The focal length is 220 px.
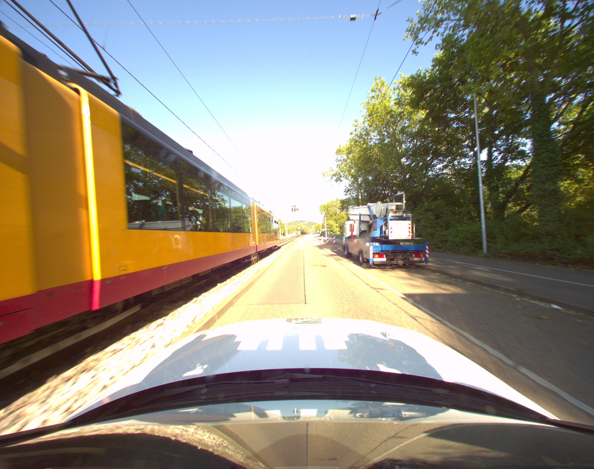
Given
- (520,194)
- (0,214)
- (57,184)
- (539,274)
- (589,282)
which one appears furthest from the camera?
(520,194)

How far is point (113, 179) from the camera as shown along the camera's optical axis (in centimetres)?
317

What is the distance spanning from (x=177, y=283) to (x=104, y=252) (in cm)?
225

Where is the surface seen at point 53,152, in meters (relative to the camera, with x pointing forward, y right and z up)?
(2.47, -2.75, 0.88)

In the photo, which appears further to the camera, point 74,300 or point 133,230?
point 133,230

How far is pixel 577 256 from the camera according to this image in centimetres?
721

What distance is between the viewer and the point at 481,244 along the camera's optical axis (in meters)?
12.2

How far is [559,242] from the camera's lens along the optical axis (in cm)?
788

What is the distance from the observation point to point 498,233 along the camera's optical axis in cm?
1079

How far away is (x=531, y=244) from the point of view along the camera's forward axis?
29.3 feet

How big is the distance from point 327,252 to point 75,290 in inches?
665

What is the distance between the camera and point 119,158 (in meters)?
3.29

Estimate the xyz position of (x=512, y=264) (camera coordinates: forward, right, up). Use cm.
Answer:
(855, 814, -119)

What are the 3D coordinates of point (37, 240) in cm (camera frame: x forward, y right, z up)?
(224, -266, -8)

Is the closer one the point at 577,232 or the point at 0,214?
the point at 0,214

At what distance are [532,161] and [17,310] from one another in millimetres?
14118

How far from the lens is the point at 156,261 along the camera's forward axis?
155 inches

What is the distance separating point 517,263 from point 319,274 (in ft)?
25.4

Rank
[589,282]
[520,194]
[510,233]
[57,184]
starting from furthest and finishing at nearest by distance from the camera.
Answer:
1. [520,194]
2. [510,233]
3. [589,282]
4. [57,184]

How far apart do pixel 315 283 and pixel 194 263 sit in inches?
138

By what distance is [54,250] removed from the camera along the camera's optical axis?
2.41m

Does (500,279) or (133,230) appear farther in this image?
(500,279)

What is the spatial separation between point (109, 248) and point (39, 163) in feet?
3.82
